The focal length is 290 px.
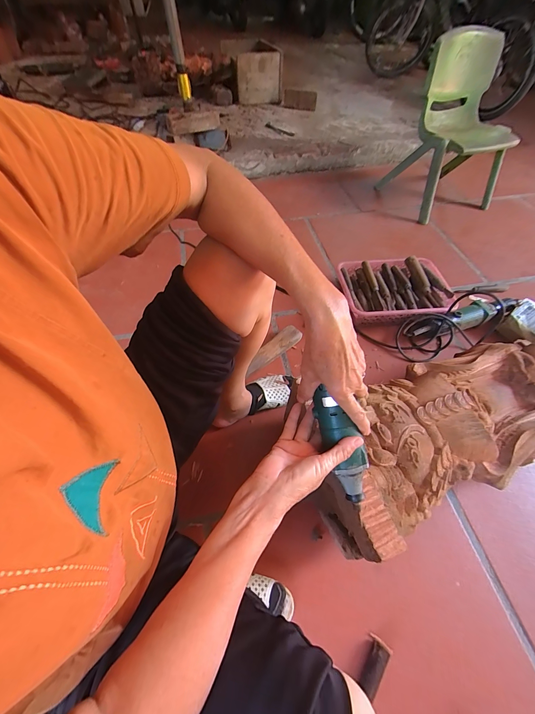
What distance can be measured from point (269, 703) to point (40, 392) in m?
0.29

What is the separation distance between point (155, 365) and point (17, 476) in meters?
0.21

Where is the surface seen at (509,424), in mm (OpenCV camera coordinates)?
(470, 131, 558)

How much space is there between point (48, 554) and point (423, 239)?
1.35m

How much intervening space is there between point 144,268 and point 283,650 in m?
1.07

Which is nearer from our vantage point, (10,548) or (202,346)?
(10,548)

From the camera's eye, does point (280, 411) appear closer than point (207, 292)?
No

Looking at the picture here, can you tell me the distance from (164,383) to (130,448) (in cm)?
12.1

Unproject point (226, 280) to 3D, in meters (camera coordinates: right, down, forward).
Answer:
(-0.049, -0.091, 0.342)

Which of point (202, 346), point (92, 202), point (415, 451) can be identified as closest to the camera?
point (92, 202)

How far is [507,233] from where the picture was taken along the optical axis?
1.22 meters

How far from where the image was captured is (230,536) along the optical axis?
0.29m

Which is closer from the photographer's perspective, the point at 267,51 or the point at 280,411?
the point at 280,411

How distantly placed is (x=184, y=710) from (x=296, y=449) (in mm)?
242

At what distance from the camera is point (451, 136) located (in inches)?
46.13

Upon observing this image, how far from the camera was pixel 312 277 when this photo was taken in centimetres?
30.5

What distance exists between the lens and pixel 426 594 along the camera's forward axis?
0.53m

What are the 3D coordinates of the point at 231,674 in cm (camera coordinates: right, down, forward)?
(-3.0, 26.3, 23.8)

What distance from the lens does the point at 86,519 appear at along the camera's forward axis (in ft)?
0.79

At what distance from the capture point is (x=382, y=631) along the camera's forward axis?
496mm

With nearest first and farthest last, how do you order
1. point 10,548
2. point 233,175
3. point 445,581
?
point 10,548 → point 233,175 → point 445,581

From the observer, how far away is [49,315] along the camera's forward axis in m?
0.21

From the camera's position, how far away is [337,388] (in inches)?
12.98
